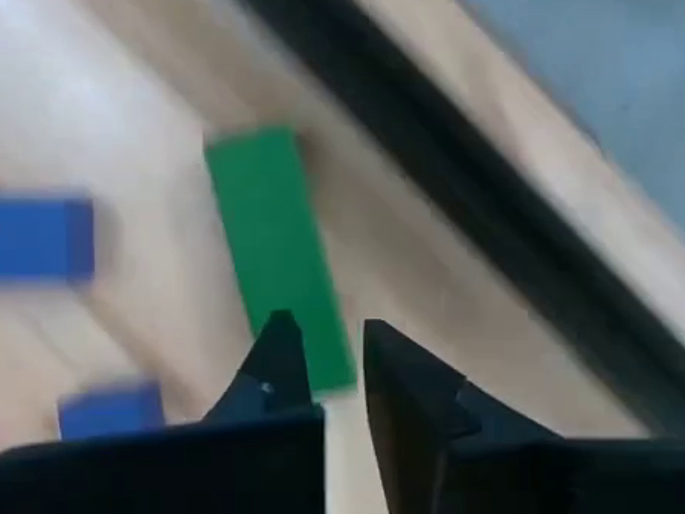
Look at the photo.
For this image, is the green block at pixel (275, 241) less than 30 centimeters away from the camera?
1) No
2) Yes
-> 2
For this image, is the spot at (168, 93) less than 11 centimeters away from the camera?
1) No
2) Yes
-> 1
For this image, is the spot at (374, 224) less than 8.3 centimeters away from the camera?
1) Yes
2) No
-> 2
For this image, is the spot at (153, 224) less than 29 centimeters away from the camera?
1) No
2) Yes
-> 2
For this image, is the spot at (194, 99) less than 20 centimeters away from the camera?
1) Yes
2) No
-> 1
